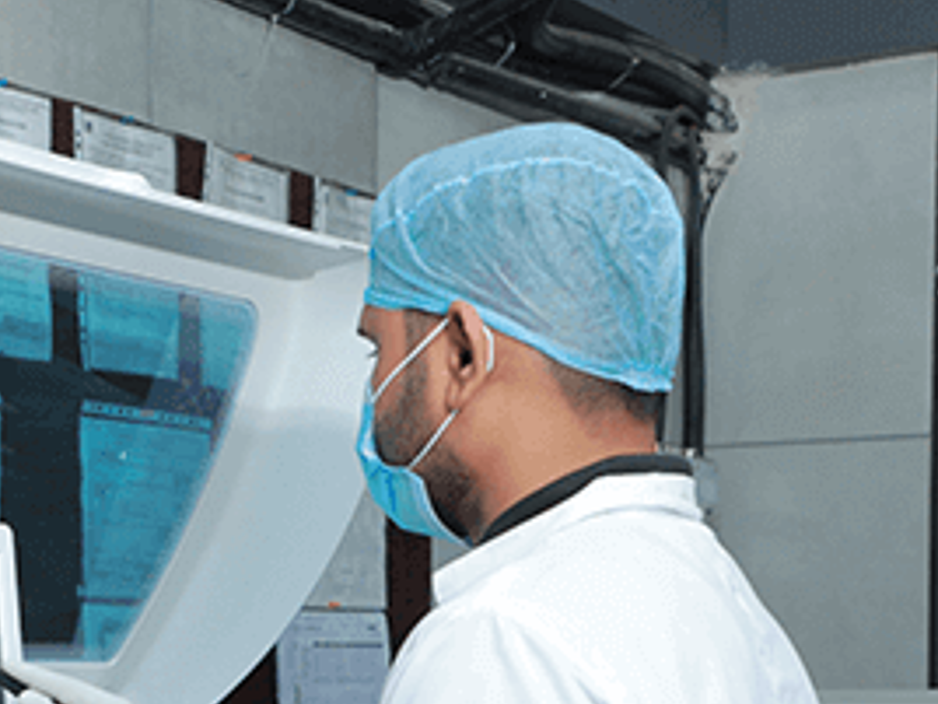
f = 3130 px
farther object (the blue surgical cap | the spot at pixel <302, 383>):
The spot at pixel <302, 383>
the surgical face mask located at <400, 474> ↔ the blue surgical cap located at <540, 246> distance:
0.22 m
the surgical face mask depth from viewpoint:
2.28 m
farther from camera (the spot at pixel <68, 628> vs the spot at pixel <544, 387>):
The spot at pixel <68, 628>
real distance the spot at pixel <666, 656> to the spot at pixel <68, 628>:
1.00 m
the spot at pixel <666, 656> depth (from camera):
2.02 m
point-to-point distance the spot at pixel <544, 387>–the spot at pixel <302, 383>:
0.79 m
